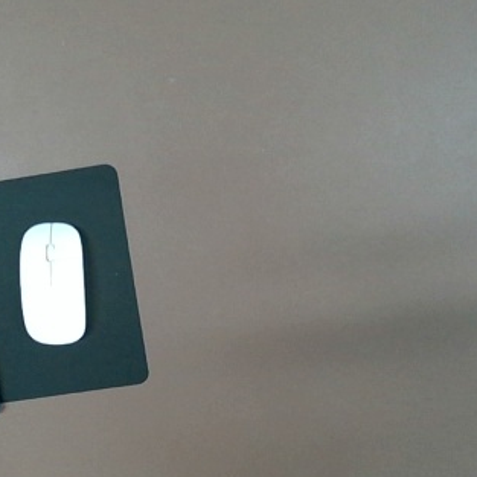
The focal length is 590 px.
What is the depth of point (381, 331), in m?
0.556
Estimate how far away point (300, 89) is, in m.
0.527
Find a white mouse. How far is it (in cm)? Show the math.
Position in the image: (52, 258)
Endpoints: (49, 223), (55, 344)
Size in the image = sqrt((55 - 49)**2 + (344 - 223)**2) = 121 px
Real size ~ 11.2 cm
Depth = focal length * real size / size in the image = 590 * 11.2 / 121 = 54.6 cm
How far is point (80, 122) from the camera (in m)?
0.535
